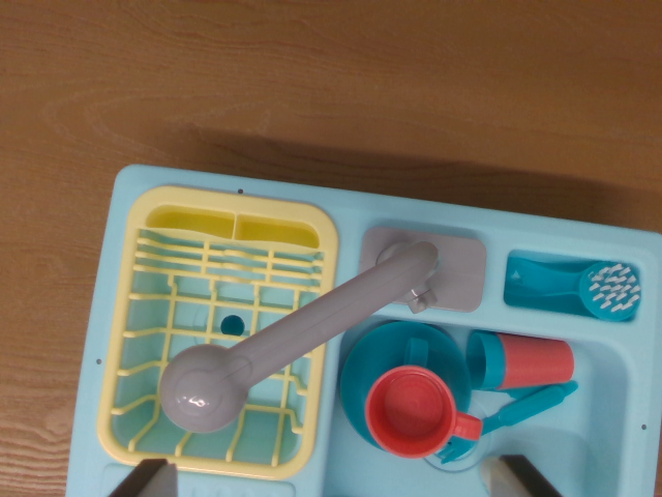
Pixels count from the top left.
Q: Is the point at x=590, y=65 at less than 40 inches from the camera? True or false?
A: True
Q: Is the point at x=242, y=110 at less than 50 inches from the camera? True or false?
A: True
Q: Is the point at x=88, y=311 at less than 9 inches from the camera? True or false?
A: False
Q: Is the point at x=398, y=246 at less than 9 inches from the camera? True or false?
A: False
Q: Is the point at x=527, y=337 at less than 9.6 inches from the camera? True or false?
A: False
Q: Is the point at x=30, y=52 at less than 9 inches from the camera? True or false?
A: False
